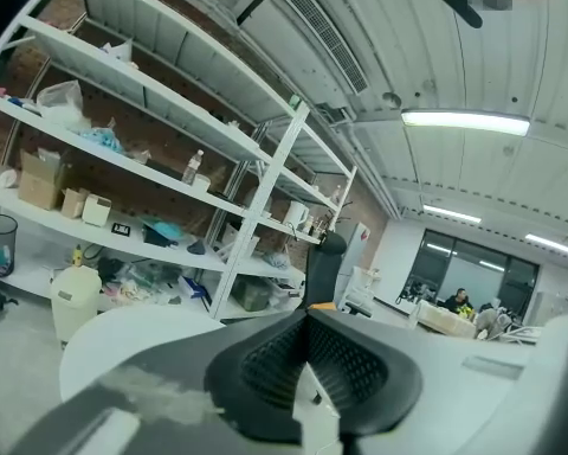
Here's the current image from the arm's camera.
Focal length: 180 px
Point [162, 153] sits 127 cm from the camera.
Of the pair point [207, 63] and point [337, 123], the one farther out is point [337, 123].
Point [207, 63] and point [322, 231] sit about 186 cm from each other.
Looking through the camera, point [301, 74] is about 147 cm away.
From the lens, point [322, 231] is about 198 cm away.
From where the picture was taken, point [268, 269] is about 157 cm away.
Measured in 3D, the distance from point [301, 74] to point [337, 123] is 76 cm.
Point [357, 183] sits 314 cm from the camera.
